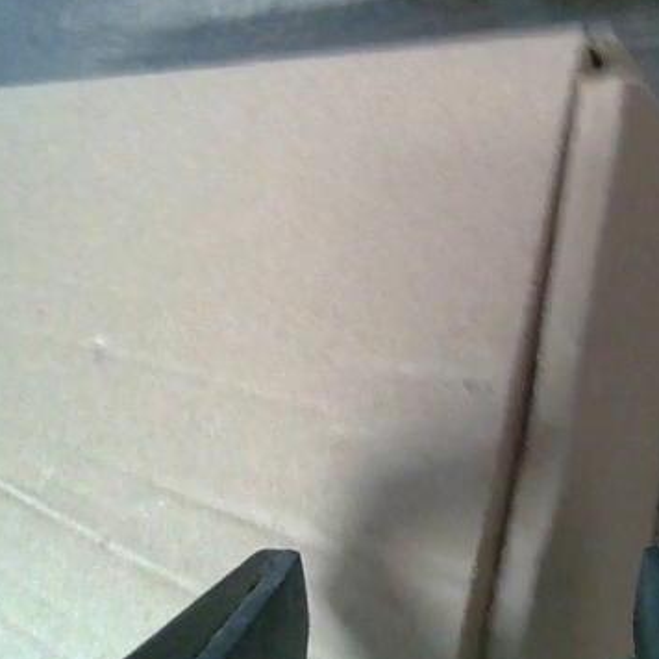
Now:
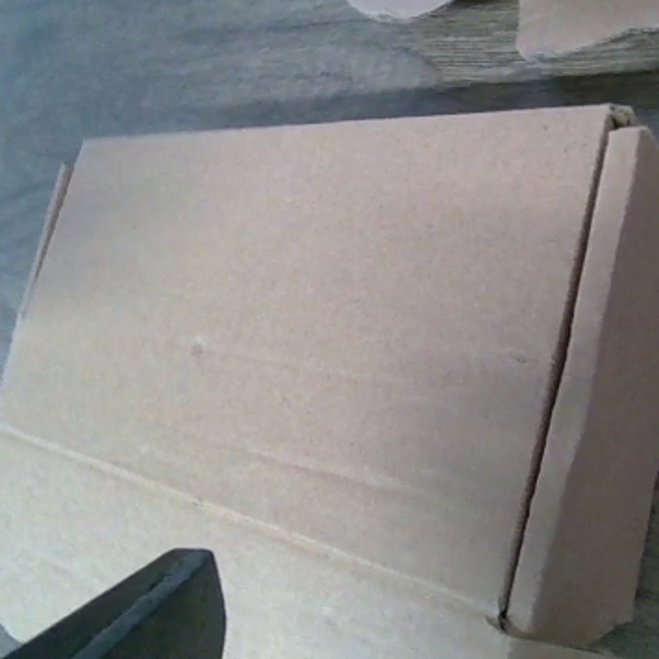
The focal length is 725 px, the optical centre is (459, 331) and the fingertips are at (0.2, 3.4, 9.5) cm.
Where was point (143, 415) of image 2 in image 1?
[46, 431]
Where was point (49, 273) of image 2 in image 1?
out of view
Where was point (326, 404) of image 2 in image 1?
[240, 430]
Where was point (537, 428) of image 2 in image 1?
[495, 481]
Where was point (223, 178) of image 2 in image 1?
[119, 139]
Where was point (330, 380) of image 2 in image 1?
[243, 399]
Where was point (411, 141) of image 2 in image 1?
[332, 87]
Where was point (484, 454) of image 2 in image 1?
[427, 507]
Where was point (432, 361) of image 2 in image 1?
[360, 382]
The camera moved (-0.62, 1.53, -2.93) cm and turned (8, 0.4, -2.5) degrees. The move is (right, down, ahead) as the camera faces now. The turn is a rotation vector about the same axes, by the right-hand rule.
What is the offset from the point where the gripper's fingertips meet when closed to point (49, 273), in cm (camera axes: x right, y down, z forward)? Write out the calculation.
Same point in image 1: out of view, so can't triangulate
Depth by eye ≈ 21.1 cm
Right of the camera ≈ -12.1 cm
Down from the camera ≈ -1.7 cm
From the fingertips = (right, down, depth) - fingertips = (-12.1, -1.7, 21.1) - (0.2, 3.4, 9.5) = (-12.3, -5.1, 11.6) cm
Would closing now pinch that exact spot? no
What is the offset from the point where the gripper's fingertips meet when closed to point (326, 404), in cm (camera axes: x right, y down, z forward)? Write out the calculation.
Same point in image 1: (240, 430)
Lens distortion: small
Corrected for the turn = (240, 430) rotated by (-8, -0.4, 2.5) degrees = (222, 526)
Shift in y = 526 - 404 = 122 px
Pixels from centre = 526 - 331 = 195 px
Depth = (focal length * move down - pixels from centre * move ahead) / shift = (725 * 1.53 - 195 * (-2.93)) / 122 = (1109.25 - (-571.35)) / 122 = 1680.6 / 122 = 13.8 cm
Right of the camera = (x - centre x) * depth / focal length = (326 - 459) * 13.8 / 725 = -2.5 cm
Down from the camera = (y - centre y) * depth / focal length = (404 - 331) * 13.8 / 725 = 1.4 cm
From the fingertips = (right, down, depth) - fingertips = (-2.5, 1.4, 13.8) - (0.2, 3.4, 9.5) = (-2.7, -2.0, 4.3) cm
Would closing now pinch that exact spot? no
